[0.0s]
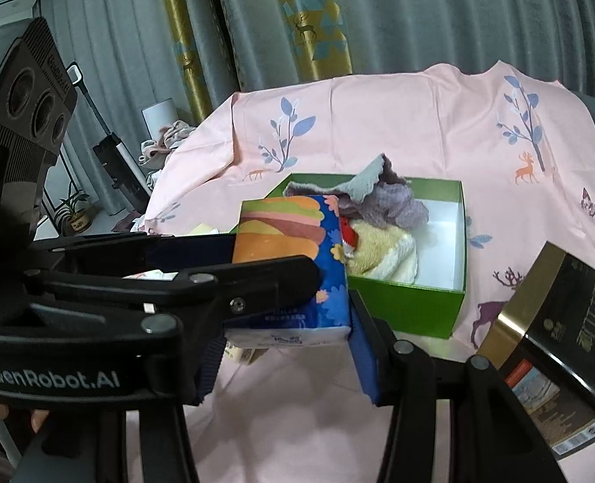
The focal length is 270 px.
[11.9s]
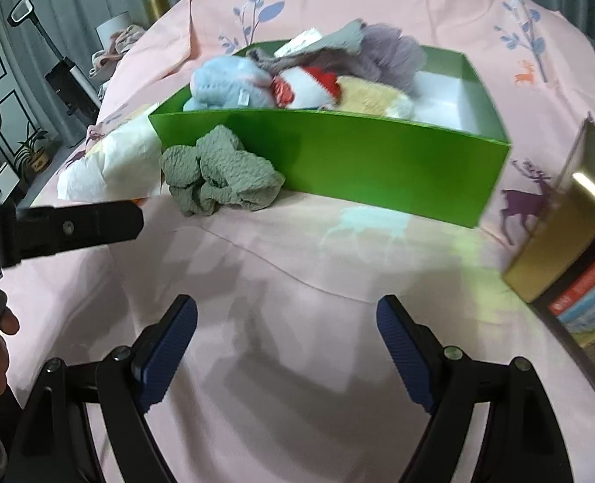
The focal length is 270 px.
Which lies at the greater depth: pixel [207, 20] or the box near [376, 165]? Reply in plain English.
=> Pixel [207, 20] is farther.
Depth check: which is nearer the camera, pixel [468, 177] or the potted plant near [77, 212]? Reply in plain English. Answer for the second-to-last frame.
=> It's pixel [468, 177].
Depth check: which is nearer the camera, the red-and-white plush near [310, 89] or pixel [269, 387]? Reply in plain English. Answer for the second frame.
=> Pixel [269, 387].
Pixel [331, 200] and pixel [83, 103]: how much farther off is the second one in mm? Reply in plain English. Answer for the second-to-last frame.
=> Pixel [83, 103] sits 1120 mm further back.
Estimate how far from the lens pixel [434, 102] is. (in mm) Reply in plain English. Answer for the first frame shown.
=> 465 mm.
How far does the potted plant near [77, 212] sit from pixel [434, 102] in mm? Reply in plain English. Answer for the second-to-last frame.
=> That's roughly 2518 mm.
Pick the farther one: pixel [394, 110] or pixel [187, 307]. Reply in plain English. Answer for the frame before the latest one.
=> I think pixel [394, 110].
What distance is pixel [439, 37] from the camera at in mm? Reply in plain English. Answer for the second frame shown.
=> Around 328 mm.
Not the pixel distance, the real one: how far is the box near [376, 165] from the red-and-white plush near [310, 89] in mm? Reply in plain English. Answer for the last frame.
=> Straight line: 78 mm.
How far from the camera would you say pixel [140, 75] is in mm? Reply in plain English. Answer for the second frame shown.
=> Roughly 465 mm from the viewpoint.
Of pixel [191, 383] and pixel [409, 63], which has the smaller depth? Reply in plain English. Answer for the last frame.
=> The closer one is pixel [191, 383].
